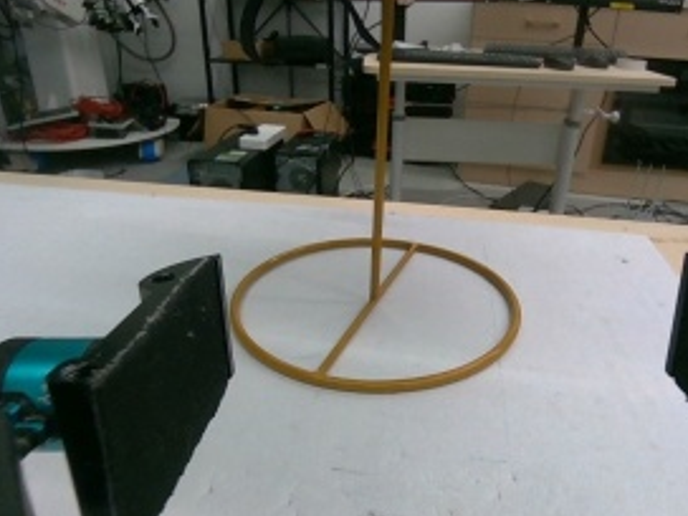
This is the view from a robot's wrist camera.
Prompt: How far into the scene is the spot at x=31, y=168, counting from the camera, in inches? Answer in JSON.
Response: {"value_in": 102.8}

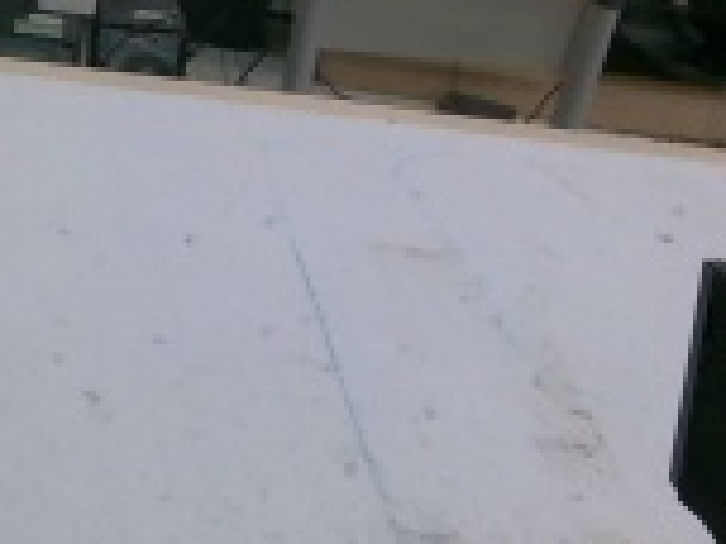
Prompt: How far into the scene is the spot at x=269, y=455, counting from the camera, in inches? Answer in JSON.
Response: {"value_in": 9.2}

